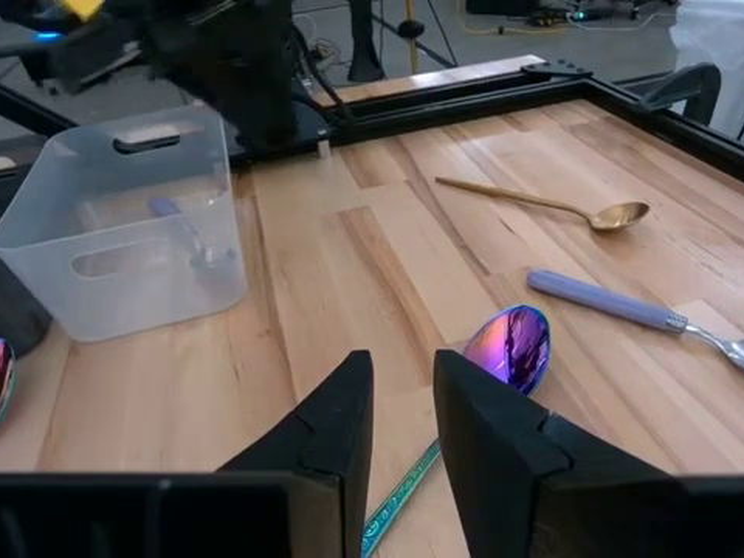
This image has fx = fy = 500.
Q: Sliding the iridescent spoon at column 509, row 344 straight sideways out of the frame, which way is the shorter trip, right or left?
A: Right.
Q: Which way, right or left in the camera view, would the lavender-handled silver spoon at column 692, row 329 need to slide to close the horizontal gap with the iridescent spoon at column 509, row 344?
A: Left.
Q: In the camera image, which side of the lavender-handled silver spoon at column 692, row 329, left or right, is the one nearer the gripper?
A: Left.
